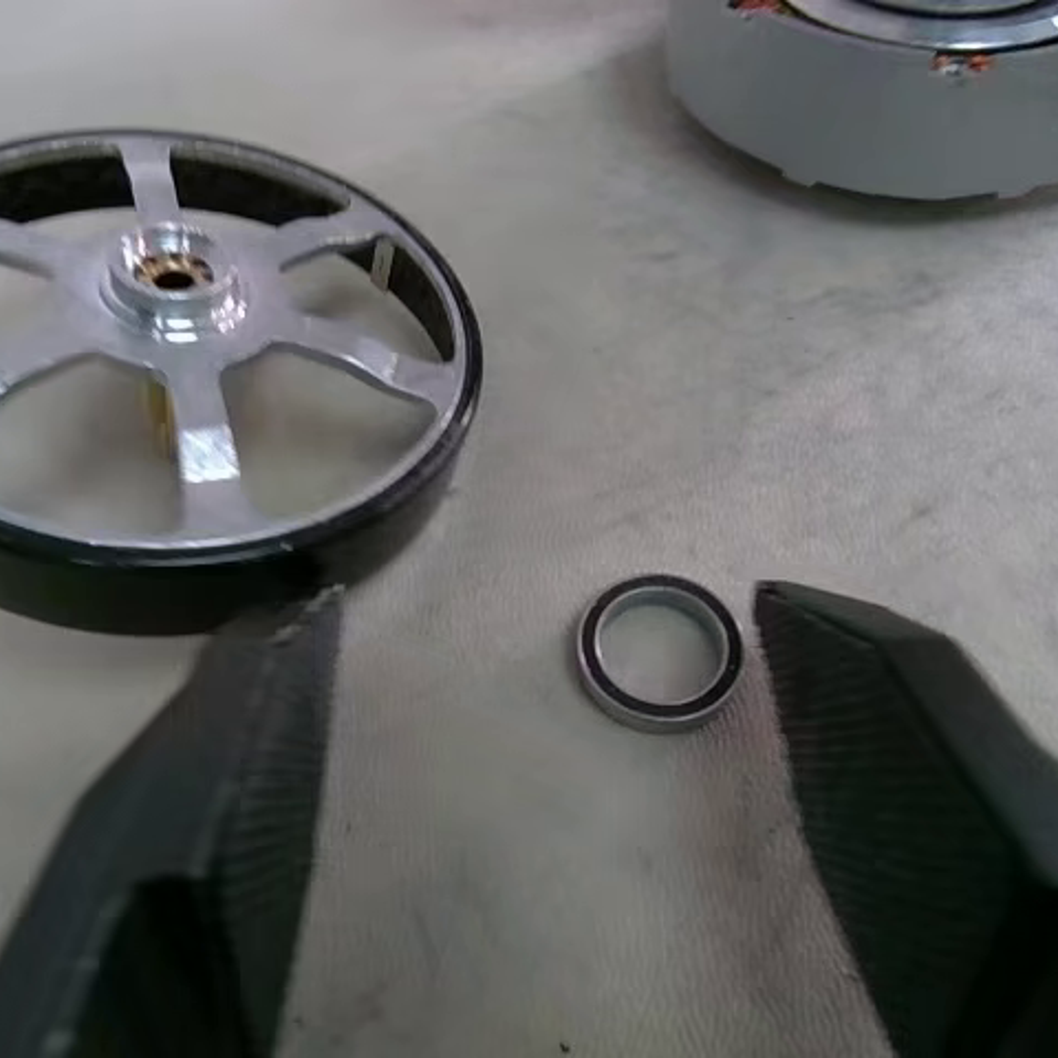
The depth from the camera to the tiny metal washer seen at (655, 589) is 4.6in.
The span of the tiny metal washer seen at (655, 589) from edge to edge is 0.8in.
